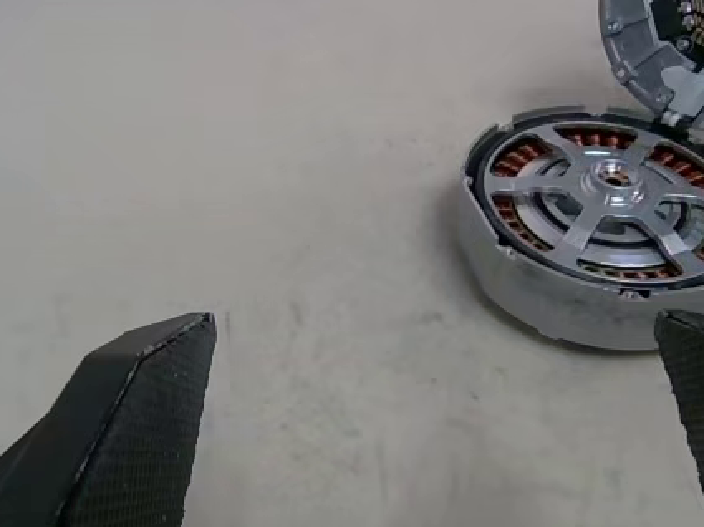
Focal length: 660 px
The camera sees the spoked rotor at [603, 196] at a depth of 7.1 inches.
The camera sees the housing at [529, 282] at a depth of 6.6 inches.
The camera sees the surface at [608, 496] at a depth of 5.8 inches.
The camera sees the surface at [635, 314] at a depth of 6.3 inches.
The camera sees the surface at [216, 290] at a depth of 7.8 inches.
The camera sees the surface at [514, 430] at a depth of 6.4 inches.
